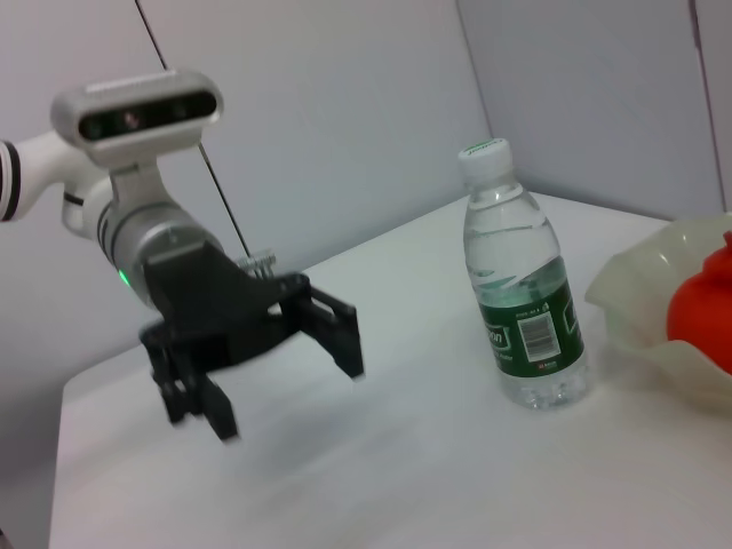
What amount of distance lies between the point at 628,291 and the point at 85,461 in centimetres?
47.3

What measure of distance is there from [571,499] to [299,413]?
0.818ft

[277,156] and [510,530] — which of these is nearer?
[510,530]

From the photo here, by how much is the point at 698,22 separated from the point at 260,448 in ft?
1.54

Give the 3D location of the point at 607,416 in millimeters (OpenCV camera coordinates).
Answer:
(148, 89, 440)

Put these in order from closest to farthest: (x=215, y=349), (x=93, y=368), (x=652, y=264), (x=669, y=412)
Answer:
(x=215, y=349), (x=669, y=412), (x=652, y=264), (x=93, y=368)

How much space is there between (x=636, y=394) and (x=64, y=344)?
652 millimetres

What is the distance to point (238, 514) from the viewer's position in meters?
0.47

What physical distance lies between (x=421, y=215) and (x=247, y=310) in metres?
0.61

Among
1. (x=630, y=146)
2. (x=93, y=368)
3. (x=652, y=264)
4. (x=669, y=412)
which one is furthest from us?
(x=93, y=368)

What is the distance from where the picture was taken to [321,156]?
34.53 inches

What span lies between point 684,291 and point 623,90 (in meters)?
0.28

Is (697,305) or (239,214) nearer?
(697,305)

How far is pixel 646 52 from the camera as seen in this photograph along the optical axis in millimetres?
599

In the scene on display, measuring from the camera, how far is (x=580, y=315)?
0.56 metres

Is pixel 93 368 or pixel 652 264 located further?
pixel 93 368

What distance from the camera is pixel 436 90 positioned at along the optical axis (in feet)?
2.95

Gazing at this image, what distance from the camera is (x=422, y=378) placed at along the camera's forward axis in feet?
1.82

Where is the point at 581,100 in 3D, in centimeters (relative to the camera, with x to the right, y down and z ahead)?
(21.4, -18.1, 71.7)

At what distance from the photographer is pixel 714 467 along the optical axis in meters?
0.37

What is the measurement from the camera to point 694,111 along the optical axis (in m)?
0.58

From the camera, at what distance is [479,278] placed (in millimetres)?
442

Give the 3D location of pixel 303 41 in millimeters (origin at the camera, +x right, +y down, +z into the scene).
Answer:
(-83, -278, 825)
